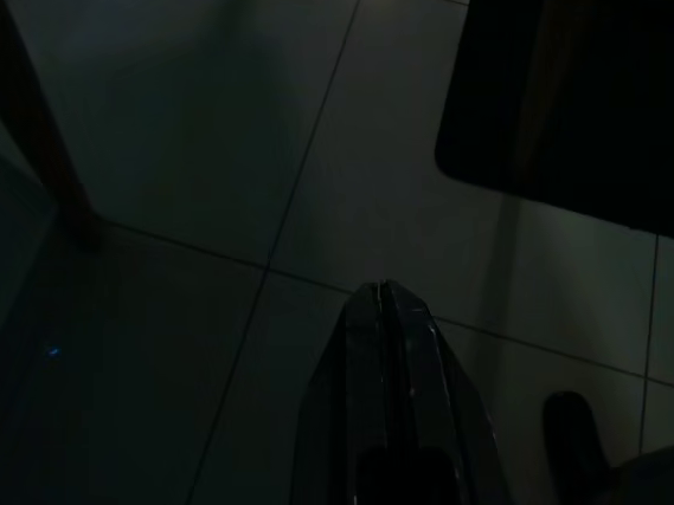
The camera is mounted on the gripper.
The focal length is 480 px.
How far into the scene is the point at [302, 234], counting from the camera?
76.1 cm or so.
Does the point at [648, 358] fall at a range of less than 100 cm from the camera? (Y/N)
Y
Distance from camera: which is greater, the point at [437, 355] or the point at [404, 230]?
Probably the point at [404, 230].
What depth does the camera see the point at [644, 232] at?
Depth: 78.7 cm.
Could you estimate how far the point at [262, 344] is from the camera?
Roughly 70.9 cm.
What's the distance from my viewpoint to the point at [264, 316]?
Roughly 72.2 cm from the viewpoint.
